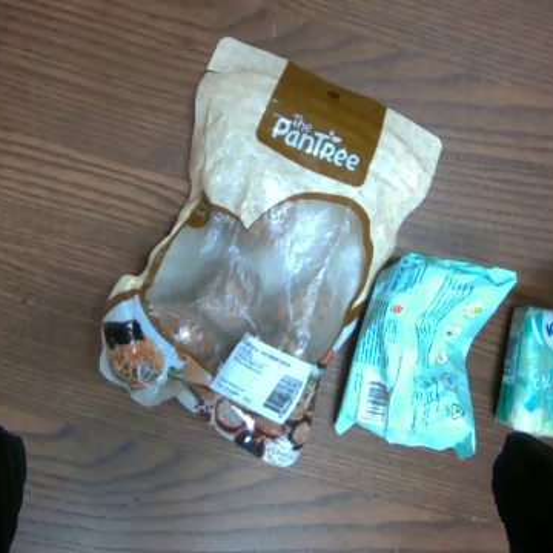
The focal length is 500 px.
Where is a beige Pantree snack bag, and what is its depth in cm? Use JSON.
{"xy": [228, 323], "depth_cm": 27.6}
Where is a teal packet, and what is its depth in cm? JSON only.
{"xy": [440, 297], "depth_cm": 28.6}
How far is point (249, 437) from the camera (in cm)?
28.9
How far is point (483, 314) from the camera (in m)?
0.292
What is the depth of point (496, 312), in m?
0.325
